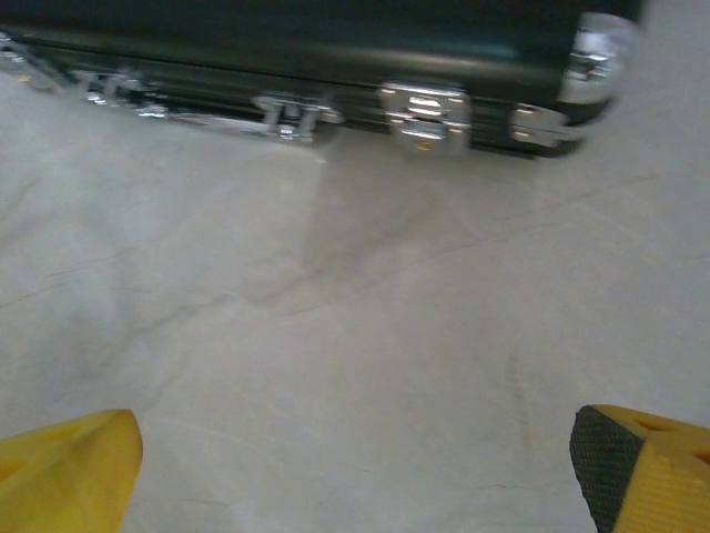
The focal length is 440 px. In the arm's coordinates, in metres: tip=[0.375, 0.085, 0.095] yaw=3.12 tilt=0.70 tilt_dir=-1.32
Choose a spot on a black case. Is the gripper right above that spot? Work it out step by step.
Black case: at (290, 67)
Spot straight below the gripper: (403, 399)
Error right in the picture ≈ -0.024 m
Error up in the picture ≈ 0.107 m
Picture right, in the arm's axes = (cos(yaw), sin(yaw)) = (cos(3.12), sin(3.12)) = (-1.000, 0.022)
Picture up, in the arm's axes = (-sin(yaw), cos(yaw)) = (-0.022, -1.000)
Move = error right × picture right + error up × picture up = -0.024 × (-1.000, 0.022) + 0.107 × (-0.022, -1.000) = (0.022, -0.108) m
Goal = tip + move = (0.375, 0.085) + (0.022, -0.108) = (0.397, -0.023) m
Distance to move = √(0.022² + (-0.108)²) = 0.110 m
Lined up (within 0.02 m)? 0.110 ≥ 0.02, so no
